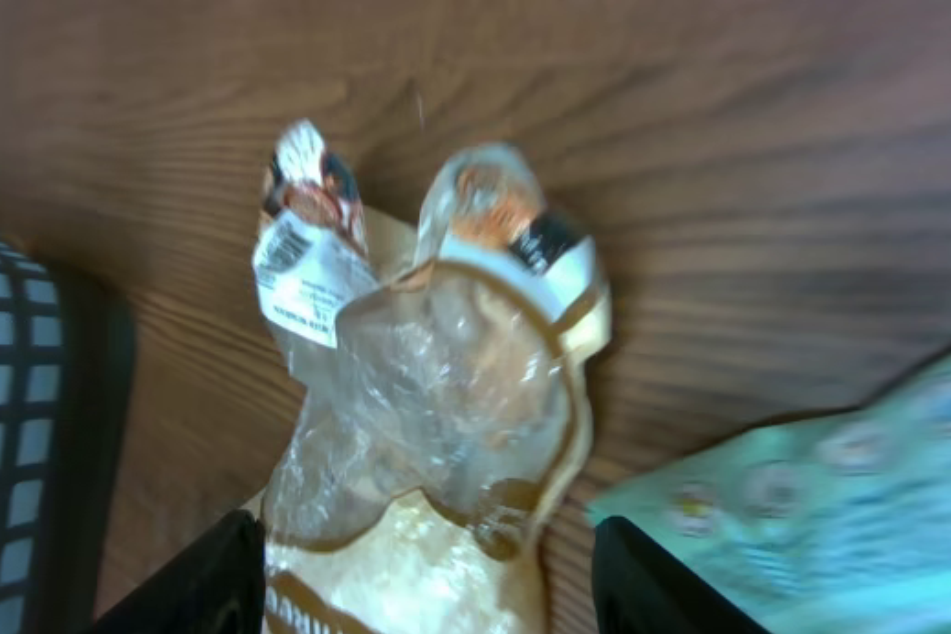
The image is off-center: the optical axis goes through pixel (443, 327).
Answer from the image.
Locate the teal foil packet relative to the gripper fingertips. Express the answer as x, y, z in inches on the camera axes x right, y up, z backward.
3.3, -0.2, -1.0
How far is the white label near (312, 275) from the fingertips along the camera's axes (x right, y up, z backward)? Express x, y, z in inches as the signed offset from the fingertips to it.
-1.6, 2.0, -3.5
